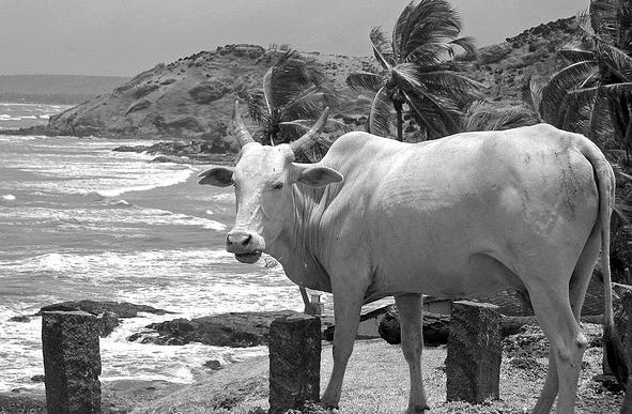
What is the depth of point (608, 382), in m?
10.578
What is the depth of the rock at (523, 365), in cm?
1233.6
